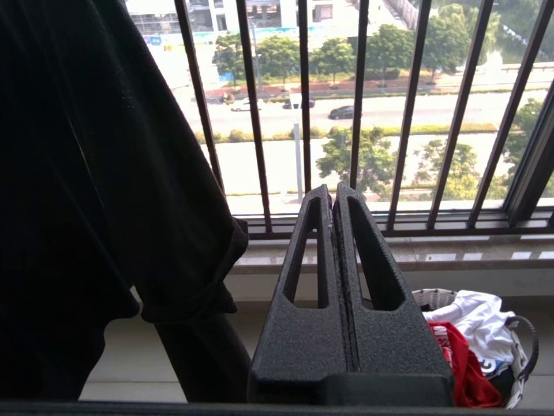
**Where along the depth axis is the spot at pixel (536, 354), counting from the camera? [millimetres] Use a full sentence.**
The spot at pixel (536, 354) is at a depth of 748mm.

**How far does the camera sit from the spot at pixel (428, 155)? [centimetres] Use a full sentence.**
In camera coordinates, the spot at pixel (428, 155) has a depth of 100.9cm.

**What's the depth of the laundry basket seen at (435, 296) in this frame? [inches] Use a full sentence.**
The distance between the lens and the laundry basket seen at (435, 296) is 37.8in.

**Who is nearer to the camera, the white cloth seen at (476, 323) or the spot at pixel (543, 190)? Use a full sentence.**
Of the white cloth seen at (476, 323) and the spot at pixel (543, 190), the lower depth value goes to the white cloth seen at (476, 323).

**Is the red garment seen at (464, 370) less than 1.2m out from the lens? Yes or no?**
Yes

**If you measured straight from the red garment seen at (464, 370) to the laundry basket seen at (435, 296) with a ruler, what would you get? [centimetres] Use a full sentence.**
The distance separating the red garment seen at (464, 370) and the laundry basket seen at (435, 296) is roughly 26.4cm.

